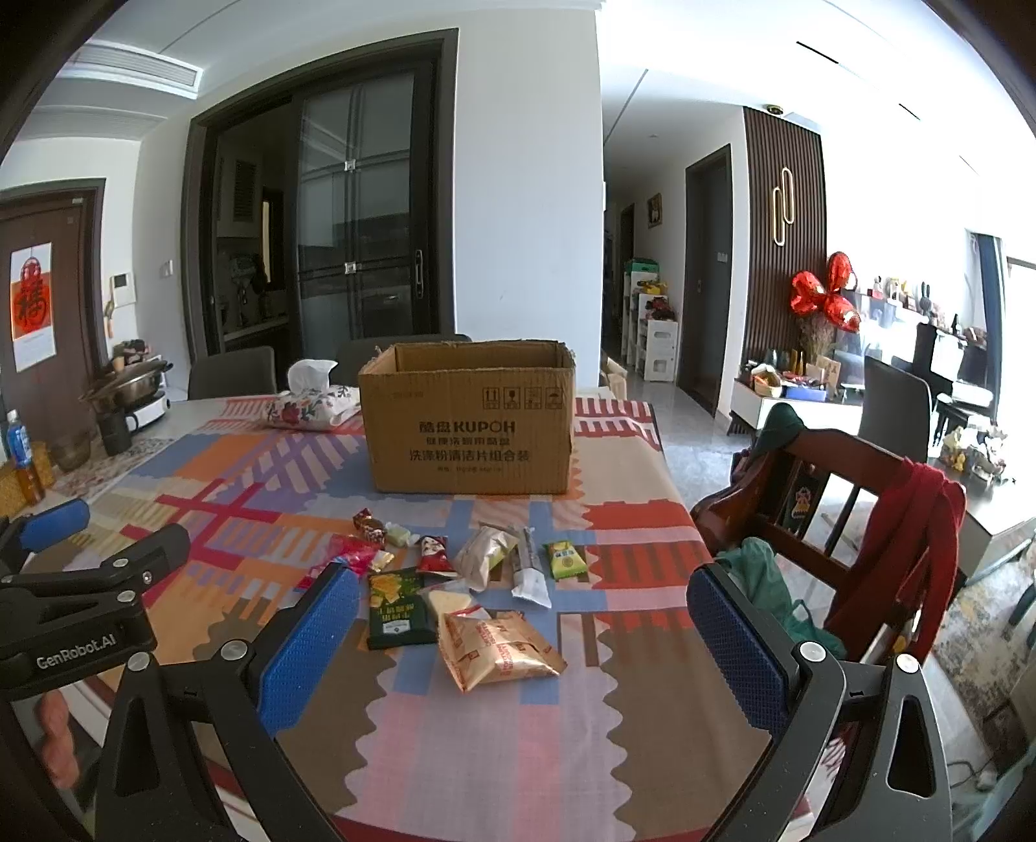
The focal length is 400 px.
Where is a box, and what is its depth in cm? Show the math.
Location: (454, 416)
Edge pixels: (363, 417), (572, 417)
Size in pixels = 572 - 363 = 209 px
Actual size ≈ 22.7 cm
Distance = focal length · actual size / size in pixels = 400 · 22.7 / 209 = 43.4 cm
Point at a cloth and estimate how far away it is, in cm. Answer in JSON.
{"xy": [750, 565], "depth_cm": 46.6}
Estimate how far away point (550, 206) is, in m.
1.368
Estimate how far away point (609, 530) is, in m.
0.394
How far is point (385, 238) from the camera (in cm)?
151.2
